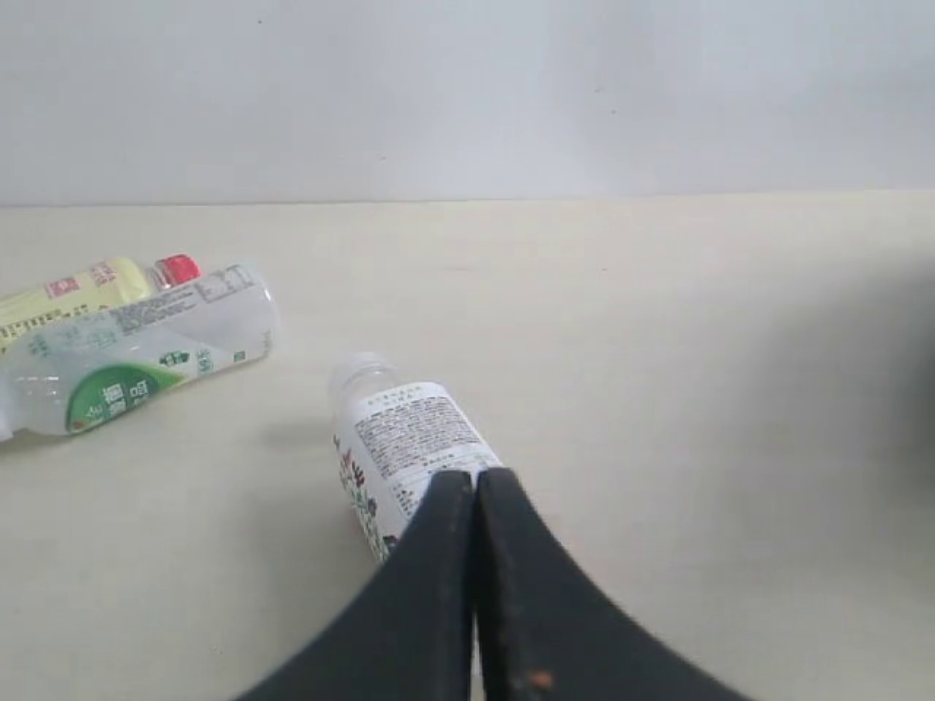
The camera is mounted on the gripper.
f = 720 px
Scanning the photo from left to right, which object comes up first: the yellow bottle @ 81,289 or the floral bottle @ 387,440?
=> the yellow bottle
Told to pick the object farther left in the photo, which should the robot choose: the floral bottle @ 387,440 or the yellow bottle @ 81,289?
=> the yellow bottle
